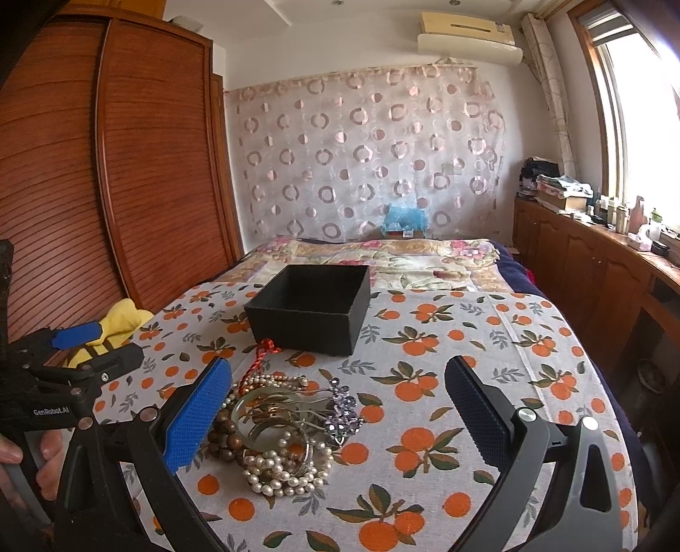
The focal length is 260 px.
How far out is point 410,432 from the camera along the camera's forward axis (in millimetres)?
189

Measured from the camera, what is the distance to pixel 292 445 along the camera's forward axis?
184 millimetres

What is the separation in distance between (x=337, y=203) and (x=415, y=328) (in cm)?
194.9

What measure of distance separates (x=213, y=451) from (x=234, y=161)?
2463 mm

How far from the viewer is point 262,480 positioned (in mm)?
148

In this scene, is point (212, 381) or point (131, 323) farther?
point (131, 323)

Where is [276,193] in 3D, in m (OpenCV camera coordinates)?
(-0.544, -0.817, 2.170)

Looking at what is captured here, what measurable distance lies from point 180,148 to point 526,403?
1.414 meters

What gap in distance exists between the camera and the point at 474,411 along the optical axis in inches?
2.96

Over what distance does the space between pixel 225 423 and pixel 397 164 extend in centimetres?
211.0

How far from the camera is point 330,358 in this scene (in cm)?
28.7

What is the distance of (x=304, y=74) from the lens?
5.476 feet

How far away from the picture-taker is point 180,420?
0.063 m

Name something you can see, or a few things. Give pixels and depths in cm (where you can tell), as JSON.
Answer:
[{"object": "open black square cardboard box", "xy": [312, 314], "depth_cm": 27.1}, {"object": "orange-fruit printed bedcover", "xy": [489, 378]}]

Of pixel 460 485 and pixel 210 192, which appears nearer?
pixel 460 485

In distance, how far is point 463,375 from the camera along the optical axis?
88mm

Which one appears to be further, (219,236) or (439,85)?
(439,85)

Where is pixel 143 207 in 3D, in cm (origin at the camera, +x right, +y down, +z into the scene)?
(-77.3, -31.1, 79.2)
